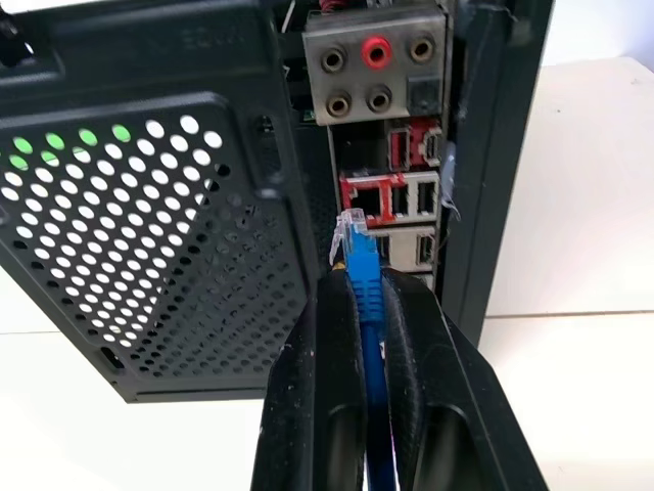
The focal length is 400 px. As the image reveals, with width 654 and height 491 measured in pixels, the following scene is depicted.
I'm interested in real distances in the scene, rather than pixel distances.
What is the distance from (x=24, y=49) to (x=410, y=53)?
0.10 meters

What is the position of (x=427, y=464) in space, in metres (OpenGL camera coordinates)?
(0.017, -0.034, -0.062)

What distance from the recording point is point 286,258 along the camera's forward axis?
152 millimetres

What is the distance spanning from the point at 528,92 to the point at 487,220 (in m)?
0.04

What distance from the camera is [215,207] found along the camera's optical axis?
0.448 ft

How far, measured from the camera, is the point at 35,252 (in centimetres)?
15.2

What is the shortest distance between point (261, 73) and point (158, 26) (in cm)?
2.6

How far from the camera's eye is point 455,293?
165 mm

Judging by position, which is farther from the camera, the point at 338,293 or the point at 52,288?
the point at 52,288

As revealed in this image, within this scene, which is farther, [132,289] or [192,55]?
[132,289]

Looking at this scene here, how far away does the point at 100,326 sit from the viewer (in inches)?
7.18

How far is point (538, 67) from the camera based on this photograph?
0.11 meters

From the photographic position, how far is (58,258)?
15.4 cm

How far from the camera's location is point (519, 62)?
105 mm

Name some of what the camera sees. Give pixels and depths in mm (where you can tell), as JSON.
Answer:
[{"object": "blue ethernet cable", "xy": [365, 297]}, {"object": "port", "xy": [360, 197], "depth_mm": 138}]

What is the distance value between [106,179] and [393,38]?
0.10 m

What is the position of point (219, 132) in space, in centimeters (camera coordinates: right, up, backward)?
(-3.0, 3.3, -11.8)

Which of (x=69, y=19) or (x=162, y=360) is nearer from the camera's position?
(x=69, y=19)
